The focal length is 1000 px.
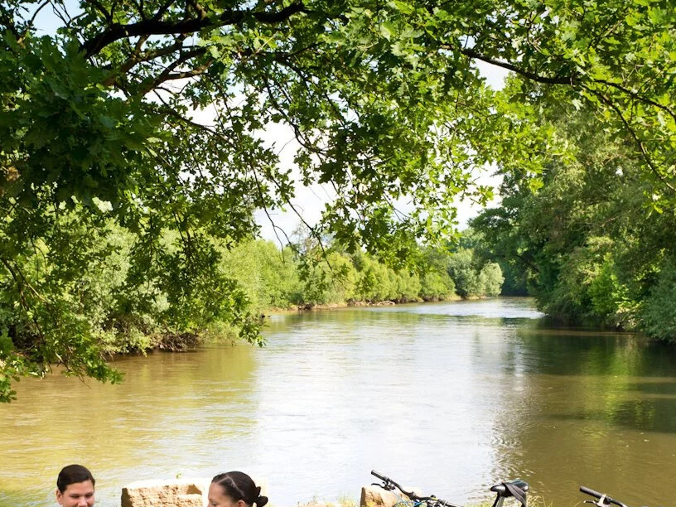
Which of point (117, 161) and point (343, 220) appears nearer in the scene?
point (117, 161)

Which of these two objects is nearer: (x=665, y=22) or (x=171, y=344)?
(x=665, y=22)

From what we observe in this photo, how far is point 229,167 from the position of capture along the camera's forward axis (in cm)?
1031

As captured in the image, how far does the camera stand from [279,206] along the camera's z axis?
10323mm

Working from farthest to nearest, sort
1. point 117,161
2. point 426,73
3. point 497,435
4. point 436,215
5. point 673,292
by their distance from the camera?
point 673,292
point 497,435
point 436,215
point 426,73
point 117,161

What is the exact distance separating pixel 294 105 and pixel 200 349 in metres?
36.7

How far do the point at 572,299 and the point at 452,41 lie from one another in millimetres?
50201

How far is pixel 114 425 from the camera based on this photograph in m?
23.4

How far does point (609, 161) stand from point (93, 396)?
2201 centimetres

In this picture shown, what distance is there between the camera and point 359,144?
8600mm

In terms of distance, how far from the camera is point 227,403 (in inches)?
1082

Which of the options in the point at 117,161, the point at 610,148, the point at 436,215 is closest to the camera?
the point at 117,161

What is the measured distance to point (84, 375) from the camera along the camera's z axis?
12.1 metres

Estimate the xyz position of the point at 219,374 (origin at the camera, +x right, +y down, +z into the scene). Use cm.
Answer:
(-417, 425, 3439)

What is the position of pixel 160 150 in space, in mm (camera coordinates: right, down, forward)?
(-1486, -844, 8381)

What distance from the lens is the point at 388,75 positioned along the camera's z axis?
22.8 ft

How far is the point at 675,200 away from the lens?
859 centimetres

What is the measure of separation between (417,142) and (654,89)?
2210 mm

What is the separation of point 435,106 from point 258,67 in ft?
4.75

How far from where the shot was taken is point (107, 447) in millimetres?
20681

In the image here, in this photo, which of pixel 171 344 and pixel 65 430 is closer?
pixel 65 430

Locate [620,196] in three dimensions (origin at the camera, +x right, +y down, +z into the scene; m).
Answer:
(10.64, -2.04, 38.66)

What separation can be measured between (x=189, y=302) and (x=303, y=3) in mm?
4371
